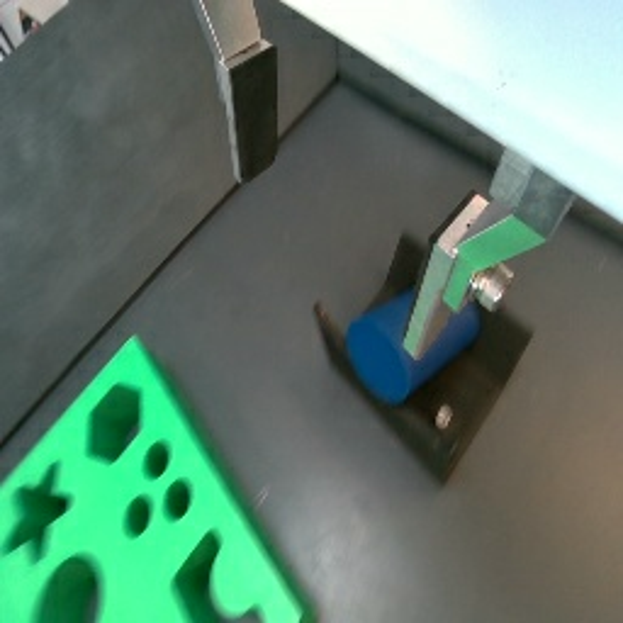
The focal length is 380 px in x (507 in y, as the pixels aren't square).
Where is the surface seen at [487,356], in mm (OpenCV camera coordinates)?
(146, 25, 300)

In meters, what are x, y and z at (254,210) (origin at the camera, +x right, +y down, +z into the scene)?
(-0.057, -0.089, 0.439)

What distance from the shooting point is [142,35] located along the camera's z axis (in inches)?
15.92

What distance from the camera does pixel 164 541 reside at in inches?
10.50

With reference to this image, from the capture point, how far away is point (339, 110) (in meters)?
0.472

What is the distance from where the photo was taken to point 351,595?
0.893 feet

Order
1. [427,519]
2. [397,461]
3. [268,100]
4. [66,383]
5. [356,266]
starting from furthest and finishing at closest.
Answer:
1. [66,383]
2. [356,266]
3. [397,461]
4. [427,519]
5. [268,100]

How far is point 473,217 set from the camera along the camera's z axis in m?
0.108

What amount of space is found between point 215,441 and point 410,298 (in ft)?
0.638

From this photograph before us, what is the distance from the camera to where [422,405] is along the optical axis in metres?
0.305

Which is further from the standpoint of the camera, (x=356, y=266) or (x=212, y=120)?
(x=212, y=120)

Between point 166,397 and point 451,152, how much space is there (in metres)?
0.340

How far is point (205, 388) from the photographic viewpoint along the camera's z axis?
1.196ft

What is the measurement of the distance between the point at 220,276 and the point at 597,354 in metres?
0.346

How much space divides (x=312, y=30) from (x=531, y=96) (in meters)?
0.472

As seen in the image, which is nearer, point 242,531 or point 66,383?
point 242,531

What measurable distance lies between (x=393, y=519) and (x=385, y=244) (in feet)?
0.636

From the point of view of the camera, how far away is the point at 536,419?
0.288 meters

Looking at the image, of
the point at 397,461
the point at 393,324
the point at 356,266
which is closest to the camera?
the point at 393,324

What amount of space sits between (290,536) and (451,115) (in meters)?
0.348

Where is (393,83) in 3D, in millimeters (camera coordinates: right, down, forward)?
(103, -200, 439)

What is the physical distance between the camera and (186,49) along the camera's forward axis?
42.1cm

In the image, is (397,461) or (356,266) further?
(356,266)
